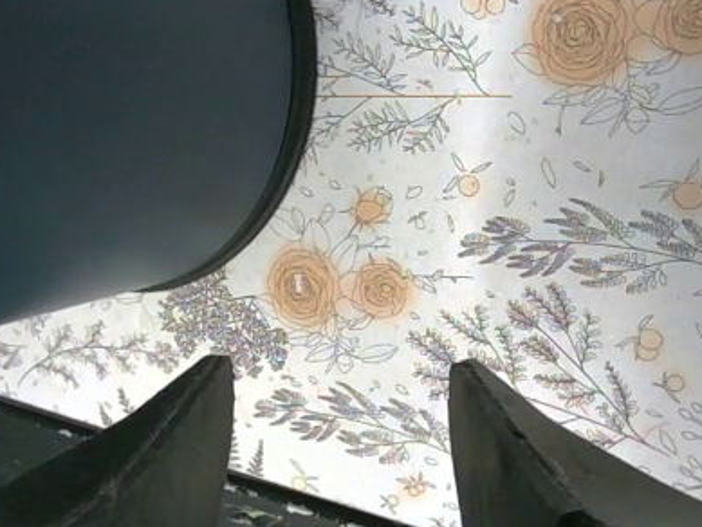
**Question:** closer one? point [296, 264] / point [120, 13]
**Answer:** Going with point [120, 13].

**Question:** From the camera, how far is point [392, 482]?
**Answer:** About 0.381 m from the camera.

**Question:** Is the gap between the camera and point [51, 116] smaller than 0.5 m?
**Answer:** yes

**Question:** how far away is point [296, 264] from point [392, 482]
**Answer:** My estimate is 0.117 m.

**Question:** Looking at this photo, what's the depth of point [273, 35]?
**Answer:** 0.340 m.

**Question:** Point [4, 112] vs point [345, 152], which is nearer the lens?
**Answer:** Point [4, 112] is nearer.

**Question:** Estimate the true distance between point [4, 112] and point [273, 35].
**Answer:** 0.145 m

